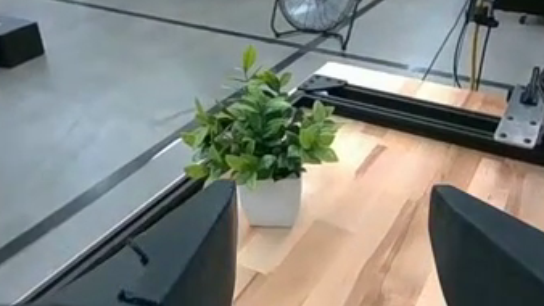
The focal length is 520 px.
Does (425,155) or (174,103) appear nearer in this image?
(425,155)

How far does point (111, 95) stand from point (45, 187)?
769 mm

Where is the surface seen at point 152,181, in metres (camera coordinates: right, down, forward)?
(-0.468, 0.107, 2.083)

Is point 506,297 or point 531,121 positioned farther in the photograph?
point 531,121

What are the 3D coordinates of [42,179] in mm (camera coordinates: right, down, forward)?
(-906, 101, 2110)

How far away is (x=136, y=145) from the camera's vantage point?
2.304 metres

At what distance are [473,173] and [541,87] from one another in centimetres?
13.3

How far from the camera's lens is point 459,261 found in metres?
0.091

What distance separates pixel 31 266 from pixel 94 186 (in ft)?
1.396

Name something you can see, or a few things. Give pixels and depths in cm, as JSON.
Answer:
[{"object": "small potted plant", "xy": [255, 142], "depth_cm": 49.7}]

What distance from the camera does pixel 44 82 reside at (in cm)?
286.2

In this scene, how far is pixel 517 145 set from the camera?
650 millimetres

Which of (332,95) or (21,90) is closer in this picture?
(332,95)

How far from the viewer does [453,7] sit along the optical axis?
367.2 centimetres

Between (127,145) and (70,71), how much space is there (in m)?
0.949

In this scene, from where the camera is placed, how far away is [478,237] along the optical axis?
8.3cm

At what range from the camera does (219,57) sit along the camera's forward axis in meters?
3.093

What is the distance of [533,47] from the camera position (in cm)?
289.5
